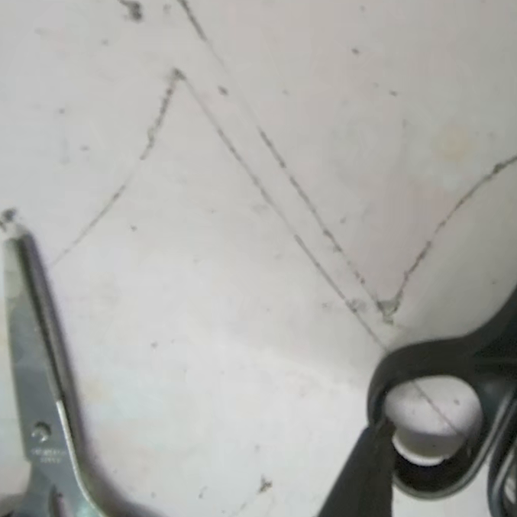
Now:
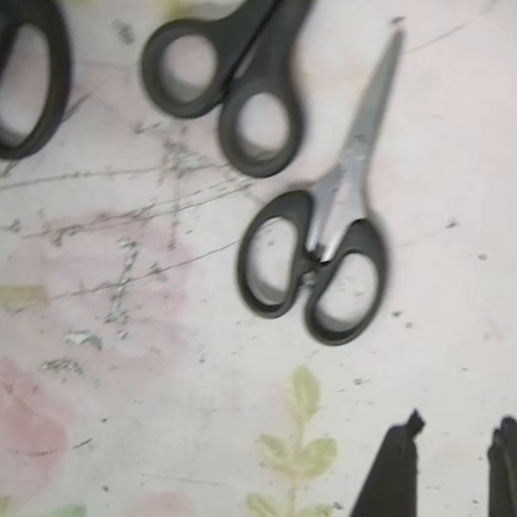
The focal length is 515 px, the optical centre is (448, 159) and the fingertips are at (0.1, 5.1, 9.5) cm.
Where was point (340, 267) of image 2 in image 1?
out of view
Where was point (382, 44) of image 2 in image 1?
[3, 264]
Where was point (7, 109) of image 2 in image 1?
out of view
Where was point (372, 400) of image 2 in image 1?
out of view
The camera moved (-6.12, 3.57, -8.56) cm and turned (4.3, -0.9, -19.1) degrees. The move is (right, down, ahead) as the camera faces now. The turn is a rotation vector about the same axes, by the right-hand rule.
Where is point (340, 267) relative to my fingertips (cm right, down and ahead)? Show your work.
Match in image 1: out of view, so can't triangulate
Depth ≈ 20.4 cm
Right of the camera ≈ -4.3 cm
Down from the camera ≈ 4.0 cm
Offset = (right, down, depth) − fingertips = (-4.3, 4.0, 20.4) − (0.1, 5.1, 9.5) = (-4.4, -1.1, 10.9) cm
Between the fingers? no
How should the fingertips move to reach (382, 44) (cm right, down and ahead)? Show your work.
Match in image 1: (3, 264)
Lens distortion: small
Corrected for the turn = (3, 264) rotated by (-4.3, 0.9, 19.1) degrees = (-2, 152)
Parallax in x = -2 − 382 = -384 px
Pixels from centre = -2 − 448 = -450 px
Depth = (focal length × move right − pixels from centre × move ahead) / parallax = (515 × (-6.12) − (-450) × (-8.56)) / (-384) = (-3151.8 − 3852) / (-384) = -7003.8 / (-384) = 18.2 cm
Right of the camera ≈ -2.4 cm
Down from the camera ≈ -3.8 cm
Offset = (right, down, depth) − fingertips = (-2.4, -3.8, 18.2) − (0.1, 5.1, 9.5) = (-2.5, -8.9, 8.7) cm
Between the fingers? no
